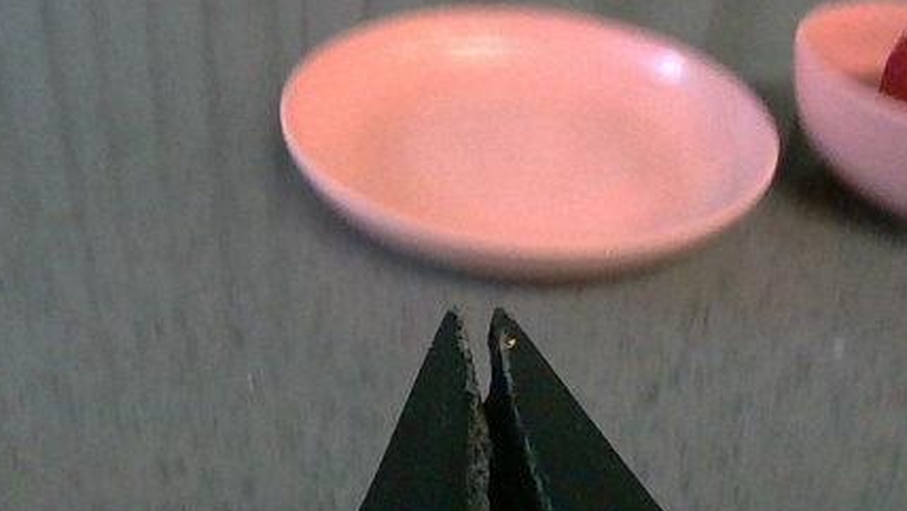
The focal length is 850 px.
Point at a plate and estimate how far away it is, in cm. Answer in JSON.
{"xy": [494, 141], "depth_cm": 36.3}
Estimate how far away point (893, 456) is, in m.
0.226
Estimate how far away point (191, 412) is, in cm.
23.8
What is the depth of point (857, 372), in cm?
25.3
